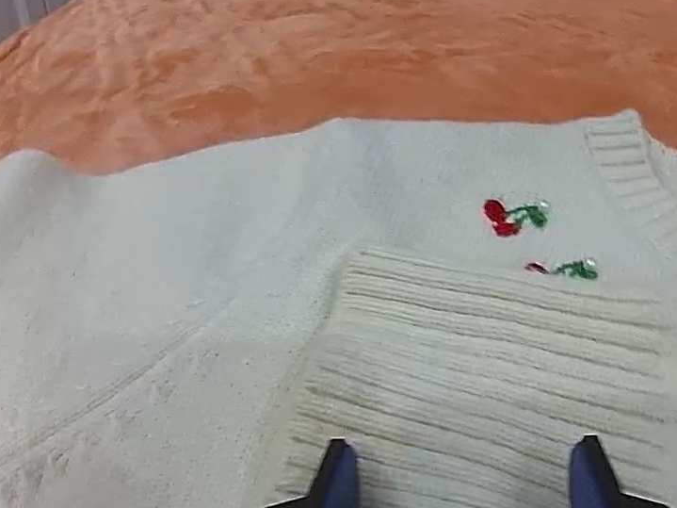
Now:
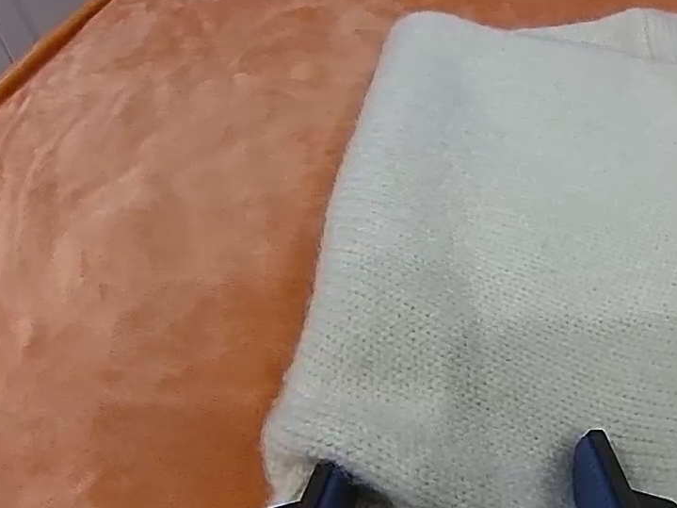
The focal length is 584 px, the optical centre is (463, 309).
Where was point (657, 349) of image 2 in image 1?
[188, 479]
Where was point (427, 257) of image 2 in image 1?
[43, 376]
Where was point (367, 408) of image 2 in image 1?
out of view
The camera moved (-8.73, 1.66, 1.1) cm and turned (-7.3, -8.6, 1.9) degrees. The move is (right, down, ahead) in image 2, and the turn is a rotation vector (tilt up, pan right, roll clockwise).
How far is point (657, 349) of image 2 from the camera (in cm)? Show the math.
Same point in image 1: (188, 479)
Lens distortion: too large to triangulate
Depth ≈ 12.4 cm
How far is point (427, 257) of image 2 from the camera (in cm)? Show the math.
Same point in image 1: (43, 376)
Lens distortion: too large to triangulate
Depth ≈ 13.7 cm
